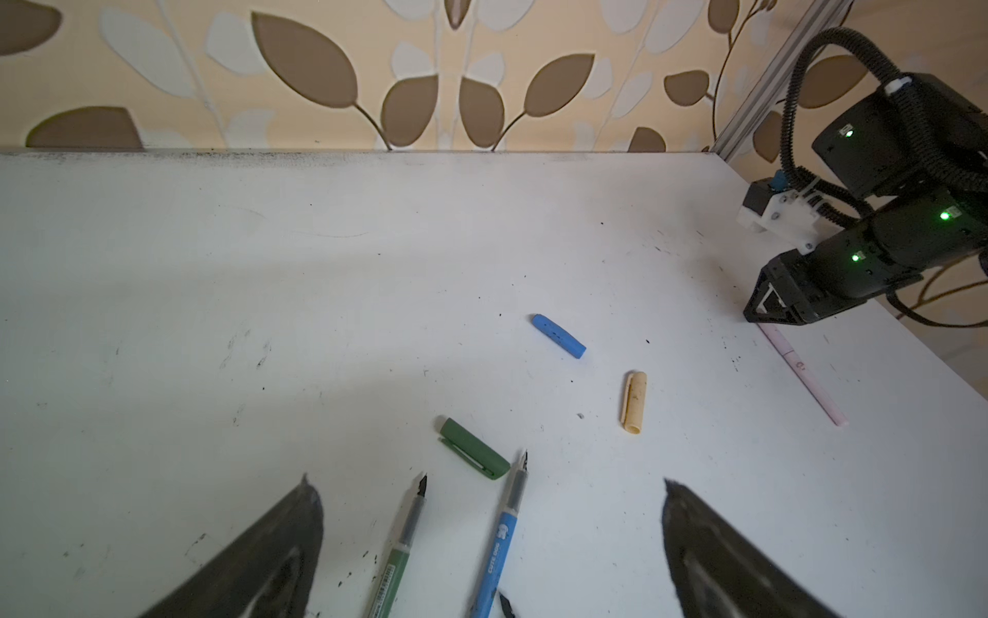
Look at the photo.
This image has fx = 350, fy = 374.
**Question:** To touch the blue cap near (x=559, y=335) and then the green pen near (x=403, y=539), should the gripper travel to the right or left?
**Answer:** Left.

**Question:** Scrolling through this picture from its upper end, which of the green pen near (x=403, y=539) or the blue cap near (x=559, y=335) do you come across first?
**Answer:** The blue cap.

**Question:** To crop the green pen near (x=403, y=539) out of the photo while keeping the blue cap near (x=559, y=335), which edge should you trim from: bottom or top?
**Answer:** Bottom.

**Question:** Suppose the green pen near (x=403, y=539) gets towed away from the blue cap near (x=559, y=335). Which side of the green pen near (x=403, y=539) is at the front, right or left?
**Answer:** Left.

